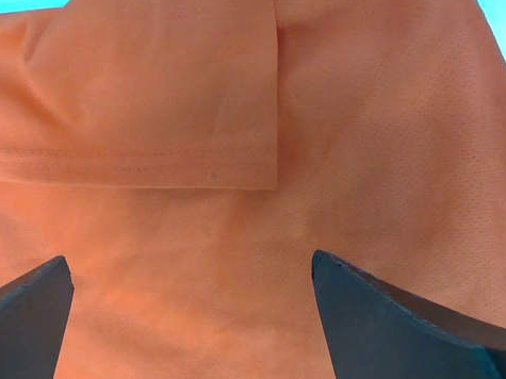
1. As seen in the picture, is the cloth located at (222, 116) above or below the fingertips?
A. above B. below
A
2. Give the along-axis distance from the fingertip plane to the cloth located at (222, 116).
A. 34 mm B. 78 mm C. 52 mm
C
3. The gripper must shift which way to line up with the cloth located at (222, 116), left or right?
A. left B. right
B
